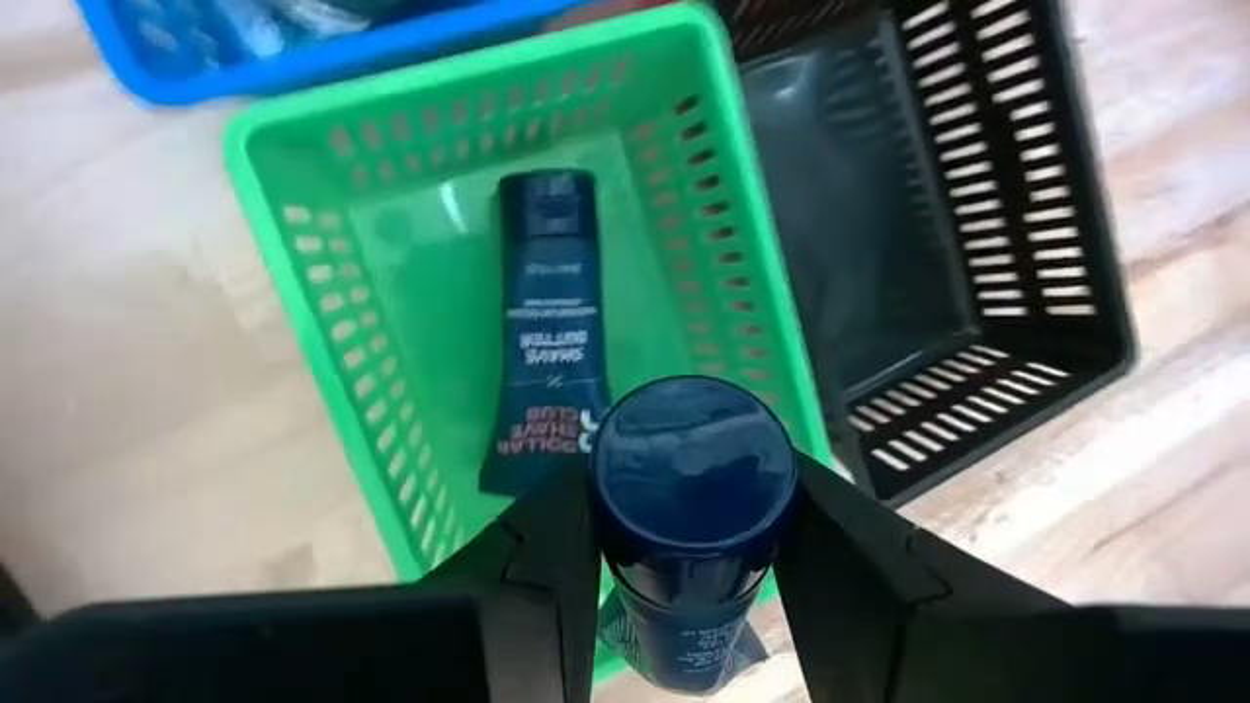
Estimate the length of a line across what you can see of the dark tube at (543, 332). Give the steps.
True span ≈ 2.8 cm
Edges: (503, 330), (602, 337)
Span in the image = sqrt((602 - 503)^2 + (337 - 330)^2) = 99 px
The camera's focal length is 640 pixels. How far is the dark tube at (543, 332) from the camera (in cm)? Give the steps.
Distance from the camera = focal length * true span / span in the image = 640 * 2.8 / 99 = 18.1 cm
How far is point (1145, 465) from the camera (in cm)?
31.0
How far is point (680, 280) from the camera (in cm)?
20.9
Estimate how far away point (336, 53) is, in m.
0.133
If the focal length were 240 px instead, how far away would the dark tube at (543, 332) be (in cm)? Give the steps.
Distance from the camera = focal length * true span / span in the image = 240 * 2.8 / 99 = 6.8 cm
